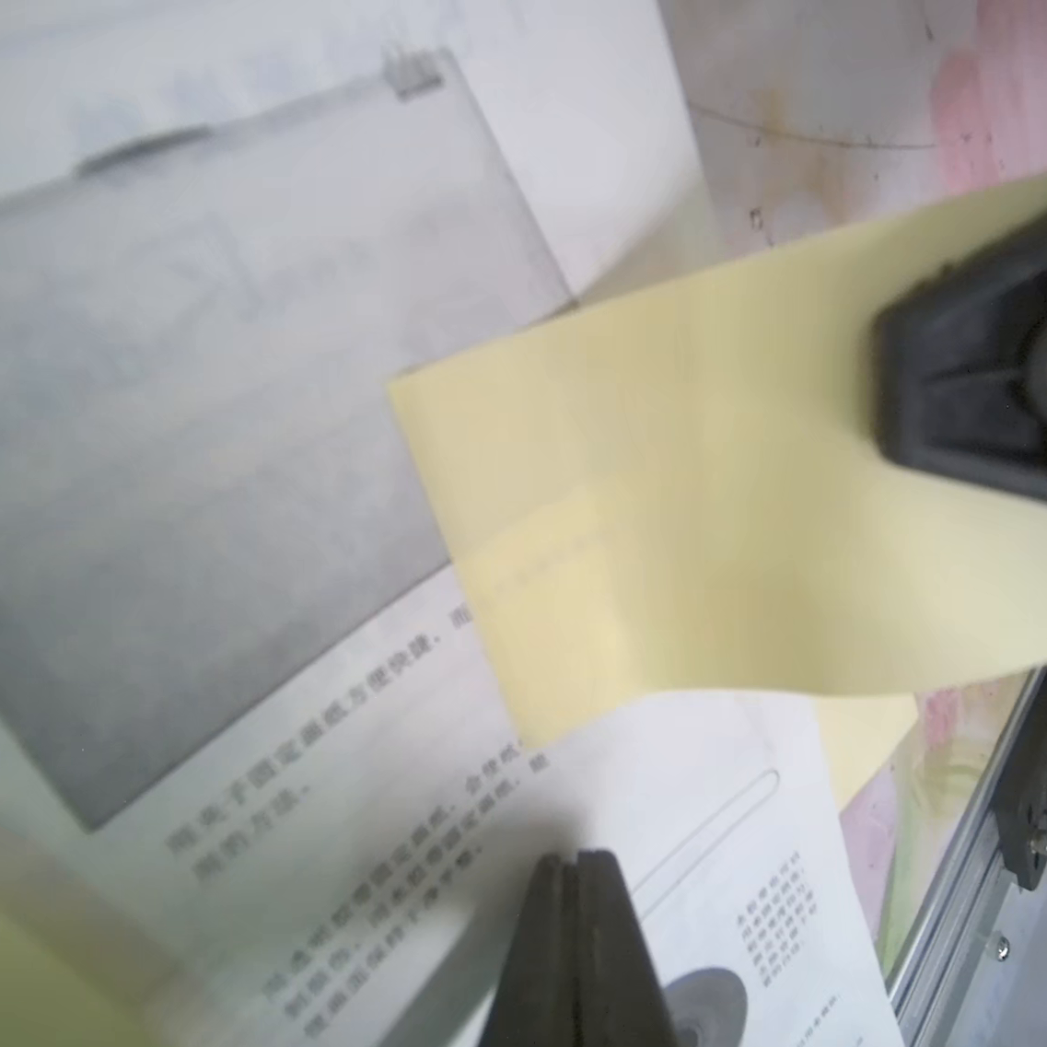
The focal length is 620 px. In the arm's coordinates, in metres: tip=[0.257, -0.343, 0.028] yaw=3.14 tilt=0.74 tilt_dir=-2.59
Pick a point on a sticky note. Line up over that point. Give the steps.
Sticky note: at (706, 497)
Where the gripper would land: (557, 872)
Offset right in the picture ≈ 0.012 m
Offset up in the picture ≈ 0.056 m
Picture right, in the arm's axes = (cos(yaw), sin(yaw)) = (cos(3.14), sin(3.14)) = (-1.000, 0.002)
Picture up, in the arm's axes = (-sin(yaw), cos(yaw)) = (-0.002, -1.000)
Move = offset right × picture right + offset up × picture up = 0.012 × (-1.000, 0.002) + 0.056 × (-0.002, -1.000) = (-0.012, -0.056) m
Target = tip + move = (0.257, -0.343) + (-0.012, -0.056) = (0.245, -0.399) m
Length of the move = √((-0.012)² + (-0.056)²) = 0.057 m
Lined up before the move (within 0.02 m)? 0.057 ≥ 0.02, so no
